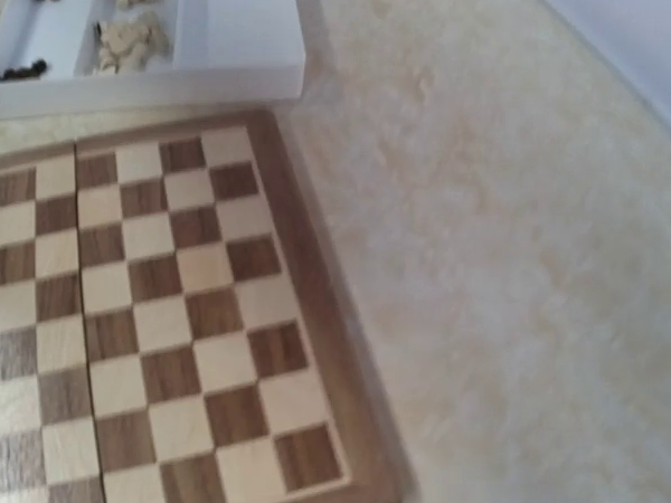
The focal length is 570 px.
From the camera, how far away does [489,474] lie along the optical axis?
0.31m

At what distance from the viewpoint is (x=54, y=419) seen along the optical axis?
0.903 feet

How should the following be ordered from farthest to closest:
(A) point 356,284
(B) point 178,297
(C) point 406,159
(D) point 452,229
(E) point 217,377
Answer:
(C) point 406,159, (D) point 452,229, (A) point 356,284, (B) point 178,297, (E) point 217,377

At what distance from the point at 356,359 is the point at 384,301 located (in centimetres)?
6.0

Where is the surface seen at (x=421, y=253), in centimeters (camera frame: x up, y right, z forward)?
(-0.1, 5.8, 38.6)

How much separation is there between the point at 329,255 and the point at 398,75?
20.0cm

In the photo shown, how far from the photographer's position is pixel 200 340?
30.9cm

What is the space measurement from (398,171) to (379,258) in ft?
0.26

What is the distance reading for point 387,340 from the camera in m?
0.35

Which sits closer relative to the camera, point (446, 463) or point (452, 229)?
point (446, 463)

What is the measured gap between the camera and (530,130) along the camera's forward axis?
0.46 meters

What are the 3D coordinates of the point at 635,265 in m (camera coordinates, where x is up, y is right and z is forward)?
(-0.010, 0.224, 0.397)

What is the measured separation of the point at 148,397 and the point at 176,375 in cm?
1.9

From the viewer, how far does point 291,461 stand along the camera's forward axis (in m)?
0.28

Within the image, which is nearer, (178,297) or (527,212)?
(178,297)

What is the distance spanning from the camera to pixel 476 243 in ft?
1.29

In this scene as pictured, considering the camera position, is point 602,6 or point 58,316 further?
point 602,6

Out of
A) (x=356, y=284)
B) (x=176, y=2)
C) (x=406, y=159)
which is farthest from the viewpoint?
(x=176, y=2)

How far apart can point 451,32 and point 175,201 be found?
0.33 m

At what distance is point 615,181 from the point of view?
44.2cm

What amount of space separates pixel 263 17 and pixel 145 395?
376mm

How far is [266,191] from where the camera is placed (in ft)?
1.21

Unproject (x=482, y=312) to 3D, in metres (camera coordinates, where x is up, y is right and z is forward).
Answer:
(-0.040, 0.096, 0.365)
